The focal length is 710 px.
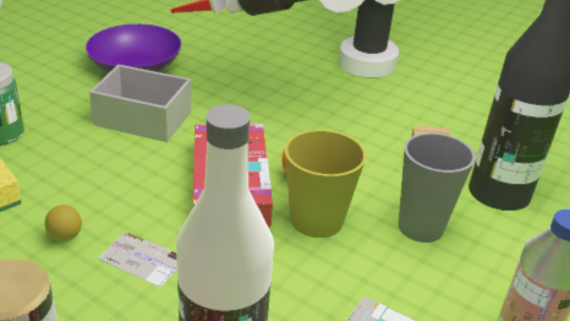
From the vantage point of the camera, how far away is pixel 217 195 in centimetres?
50.2

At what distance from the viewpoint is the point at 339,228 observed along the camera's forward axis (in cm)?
84.7

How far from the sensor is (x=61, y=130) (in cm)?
98.8

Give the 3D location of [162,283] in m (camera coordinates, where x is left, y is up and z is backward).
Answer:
(0.134, -0.134, -0.759)

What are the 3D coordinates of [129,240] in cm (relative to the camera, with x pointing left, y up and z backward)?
(18.2, -9.4, -81.0)

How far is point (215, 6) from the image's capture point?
3.095 ft

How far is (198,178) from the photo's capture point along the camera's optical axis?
0.86 metres

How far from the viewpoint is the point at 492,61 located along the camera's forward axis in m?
1.23

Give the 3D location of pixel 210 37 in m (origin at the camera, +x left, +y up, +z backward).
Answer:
(0.132, 0.218, -1.255)

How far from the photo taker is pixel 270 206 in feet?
2.72

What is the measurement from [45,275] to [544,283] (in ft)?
1.49

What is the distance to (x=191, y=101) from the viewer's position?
40.86 inches

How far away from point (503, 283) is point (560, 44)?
0.858 ft

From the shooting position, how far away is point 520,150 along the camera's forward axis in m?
0.86
